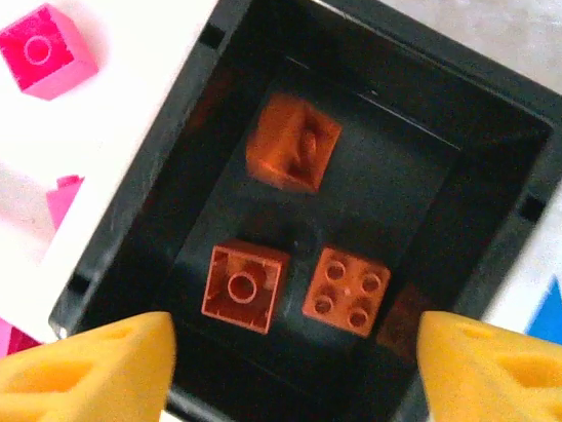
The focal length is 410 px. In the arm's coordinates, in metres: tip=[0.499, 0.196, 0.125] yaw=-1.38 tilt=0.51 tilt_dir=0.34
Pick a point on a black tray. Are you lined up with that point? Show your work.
Black tray: pixel (454, 150)
Going straight down, the gripper lands at: (310, 268)
Offset right in the picture ~ 0.068 m
Offset up in the picture ~ 0.054 m
Picture right, in the arm's axes = (cos(yaw), sin(yaw)) = (cos(-1.38), sin(-1.38)) = (0.190, -0.982)
Picture up, in the arm's axes = (-sin(yaw), cos(yaw)) = (0.982, 0.190)
Move = offset right * picture right + offset up * picture up = 0.068 * (0.190, -0.982) + 0.054 * (0.982, 0.190) = (0.066, -0.057) m
Goal = tip + move = (0.499, 0.196) + (0.066, -0.057) = (0.565, 0.139) m
Length of the move = sqrt(0.066**2 + (-0.057)**2) = 0.087 m
Lined up (within 0.02 m)? 0.087 >= 0.02, so no
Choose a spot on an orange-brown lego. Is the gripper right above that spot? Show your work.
Orange-brown lego: pixel (348, 288)
Going straight down, the gripper lands at: (310, 268)
Offset right in the picture ~ 0.017 m
Offset up in the picture ~ -0.008 m
Picture right, in the arm's axes = (cos(yaw), sin(yaw)) = (cos(-1.38), sin(-1.38)) = (0.190, -0.982)
Picture up, in the arm's axes = (-sin(yaw), cos(yaw)) = (0.982, 0.190)
Move = offset right * picture right + offset up * picture up = 0.017 * (0.190, -0.982) + (-0.008) * (0.982, 0.190) = (-0.005, -0.018) m
Goal = tip + move = (0.499, 0.196) + (-0.005, -0.018) = (0.494, 0.178) m
Length of the move = sqrt((-0.005)**2 + (-0.018)**2) = 0.019 m
Lined up (within 0.02 m)? 0.019 < 0.02, so yes
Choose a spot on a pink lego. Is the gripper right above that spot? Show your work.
Pink lego: pixel (46, 54)
Going straight down, the gripper lands at: (310, 268)
Offset right in the picture ~ -0.124 m
Offset up in the picture ~ 0.098 m
Picture right, in the arm's axes = (cos(yaw), sin(yaw)) = (cos(-1.38), sin(-1.38)) = (0.190, -0.982)
Picture up, in the arm's axes = (-sin(yaw), cos(yaw)) = (0.982, 0.190)
Move = offset right * picture right + offset up * picture up = -0.124 * (0.190, -0.982) + 0.098 * (0.982, 0.190) = (0.073, 0.140) m
Goal = tip + move = (0.499, 0.196) + (0.073, 0.140) = (0.572, 0.336) m
Length of the move = sqrt(0.073**2 + 0.140**2) = 0.158 m
Lined up (within 0.02 m)? 0.158 >= 0.02, so no
